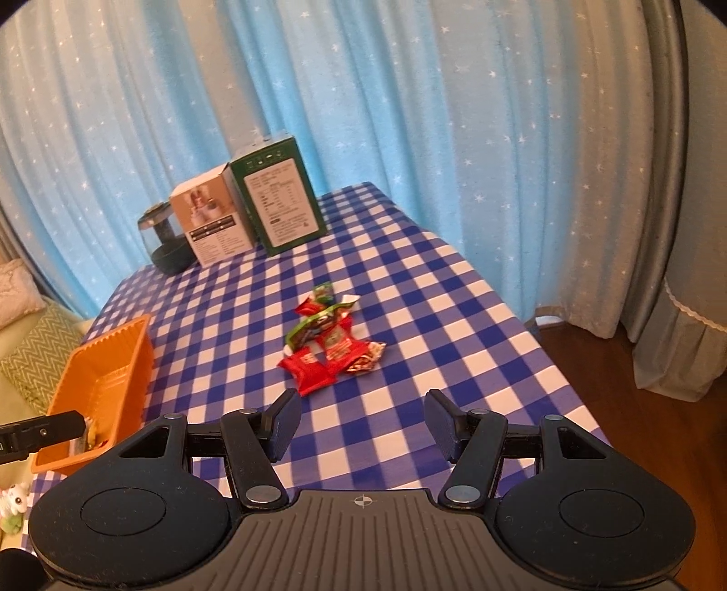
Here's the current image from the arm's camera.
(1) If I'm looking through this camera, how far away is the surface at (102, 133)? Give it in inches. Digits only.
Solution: 29.1
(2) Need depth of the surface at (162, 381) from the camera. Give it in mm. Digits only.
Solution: 448
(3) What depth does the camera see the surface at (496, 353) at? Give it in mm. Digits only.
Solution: 339
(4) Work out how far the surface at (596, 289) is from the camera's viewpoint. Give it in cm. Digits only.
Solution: 105.6
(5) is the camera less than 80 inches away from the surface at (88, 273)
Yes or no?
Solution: yes
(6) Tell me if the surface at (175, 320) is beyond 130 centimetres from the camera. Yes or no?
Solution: no
